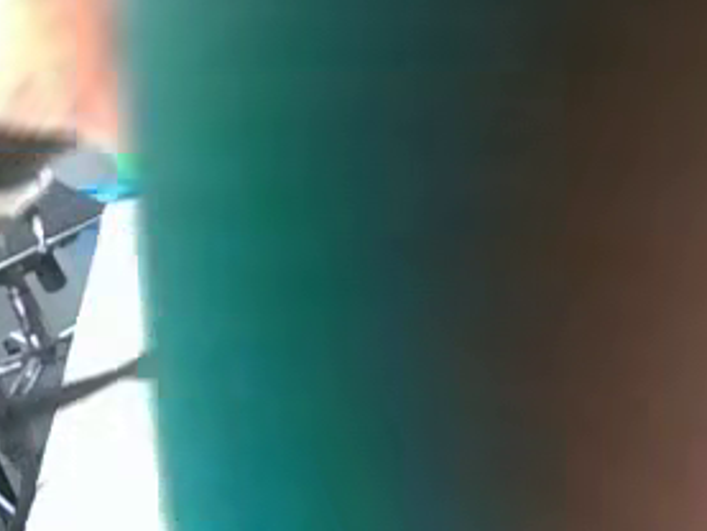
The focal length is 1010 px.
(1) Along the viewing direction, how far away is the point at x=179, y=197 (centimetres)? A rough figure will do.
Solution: 5 cm
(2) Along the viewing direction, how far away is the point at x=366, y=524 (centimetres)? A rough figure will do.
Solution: 5 cm
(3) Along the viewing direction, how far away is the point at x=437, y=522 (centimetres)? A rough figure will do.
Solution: 5 cm
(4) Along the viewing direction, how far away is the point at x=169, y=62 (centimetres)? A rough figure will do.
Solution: 5 cm
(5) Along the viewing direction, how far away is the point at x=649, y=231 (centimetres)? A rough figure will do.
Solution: 5 cm
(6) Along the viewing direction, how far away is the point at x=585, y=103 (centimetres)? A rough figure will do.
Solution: 5 cm
